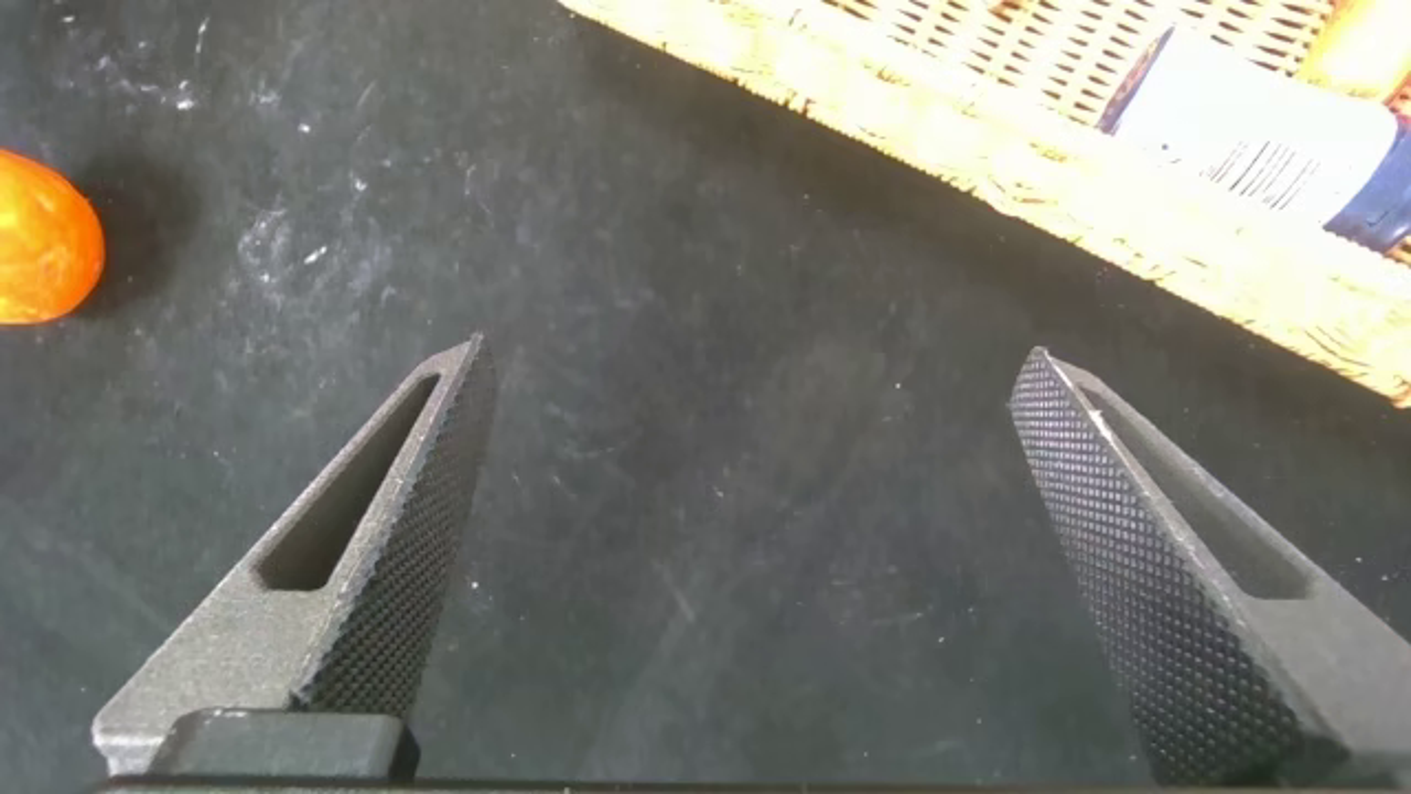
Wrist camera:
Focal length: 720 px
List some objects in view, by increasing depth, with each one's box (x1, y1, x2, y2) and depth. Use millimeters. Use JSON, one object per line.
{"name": "blue and white container", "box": [1100, 29, 1411, 251], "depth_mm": 193}
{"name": "wicker basket", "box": [562, 0, 1411, 406], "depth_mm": 195}

